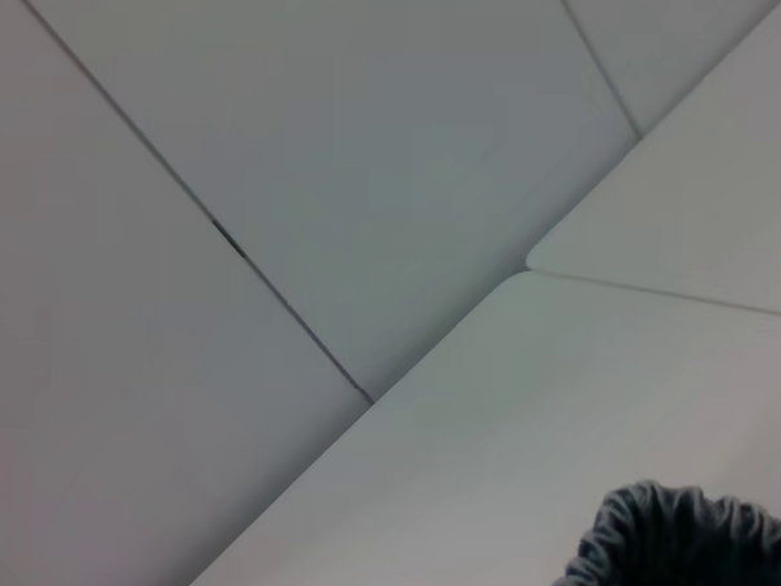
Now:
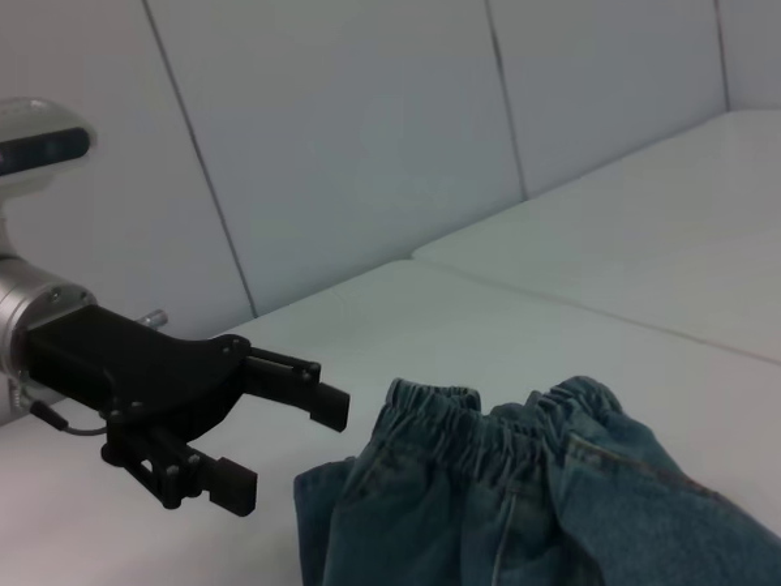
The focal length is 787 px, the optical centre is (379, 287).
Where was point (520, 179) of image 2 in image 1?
[625, 115]
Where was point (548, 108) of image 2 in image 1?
[632, 16]
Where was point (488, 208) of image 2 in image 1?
[596, 166]
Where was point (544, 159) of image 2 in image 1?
[646, 79]
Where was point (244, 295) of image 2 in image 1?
[347, 384]
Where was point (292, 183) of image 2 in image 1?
[356, 238]
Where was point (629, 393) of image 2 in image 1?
out of view
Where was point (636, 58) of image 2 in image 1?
out of view
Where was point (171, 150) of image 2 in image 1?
[204, 262]
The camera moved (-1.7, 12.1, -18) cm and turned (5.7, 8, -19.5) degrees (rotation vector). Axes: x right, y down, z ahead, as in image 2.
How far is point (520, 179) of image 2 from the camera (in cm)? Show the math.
In image 1: (625, 115)
Lens distortion: small
Corrected for the turn = (625, 115) rotated by (-5.7, -8, 19.5) degrees = (536, 268)
Parallax in y = 268 − 179 = 89 px
Pixels from centre = 268 − 287 = -19 px
Depth = (focal length × move down − pixels from centre × move ahead) ÷ parallax = (787 × 12.1 − (-19) × (-18)) ÷ 89 = (9522.7 − 342) ÷ 89 = 9180.7 ÷ 89 = 103.2 cm
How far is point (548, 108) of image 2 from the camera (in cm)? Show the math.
In image 1: (632, 16)
Lens distortion: small
Corrected for the turn = (632, 16) rotated by (-5.7, -8, 19.5) degrees = (570, 183)
Parallax in y = 183 − 108 = 75 px
Pixels from centre = 183 − 287 = -104 px
Depth = (focal length × move down − pixels from centre × move ahead) ÷ parallax = (787 × 12.1 − (-104) × (-18)) ÷ 75 = (9522.7 − 1872) ÷ 75 = 7650.7 ÷ 75 = 102.0 cm
